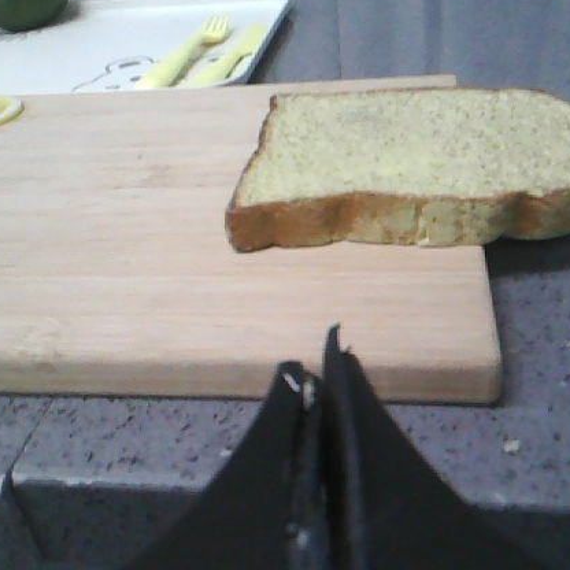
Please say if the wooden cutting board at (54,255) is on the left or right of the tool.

Left

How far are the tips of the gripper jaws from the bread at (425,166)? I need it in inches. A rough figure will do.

6 in

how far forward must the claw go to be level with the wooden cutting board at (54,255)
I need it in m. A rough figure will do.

0.14 m

